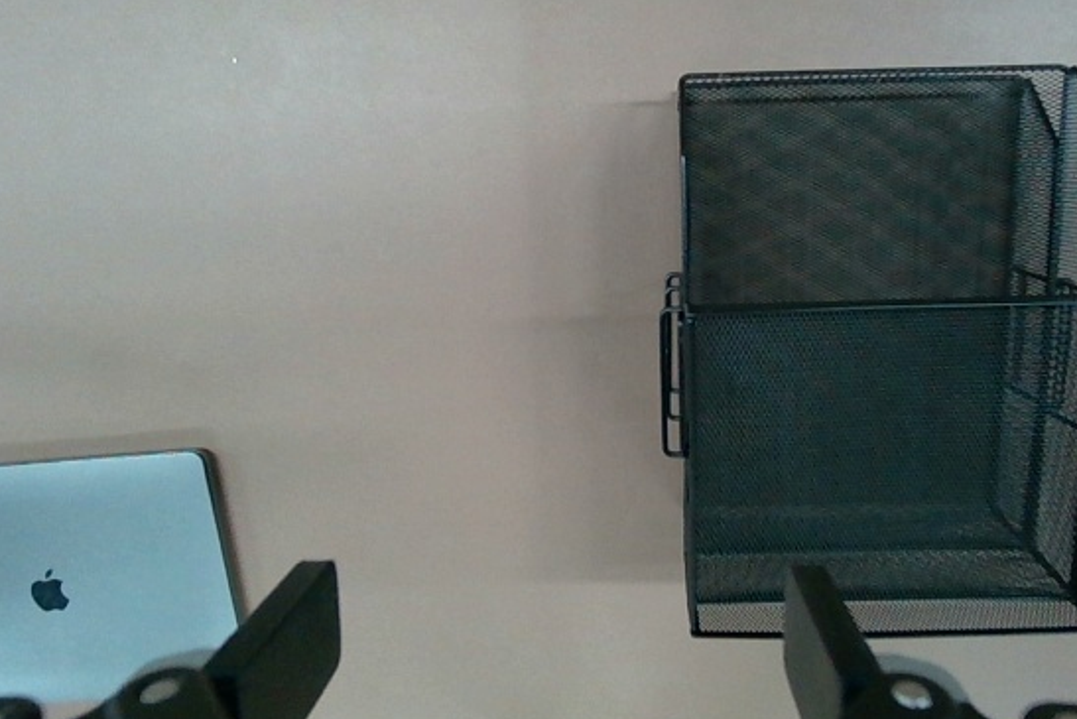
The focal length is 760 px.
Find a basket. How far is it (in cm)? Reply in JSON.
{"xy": [900, 337], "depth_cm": 56.5}
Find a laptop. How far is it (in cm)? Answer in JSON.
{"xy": [109, 578], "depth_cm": 62.3}
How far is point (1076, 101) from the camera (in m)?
0.456
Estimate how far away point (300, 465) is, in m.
0.605
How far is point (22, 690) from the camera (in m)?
0.646
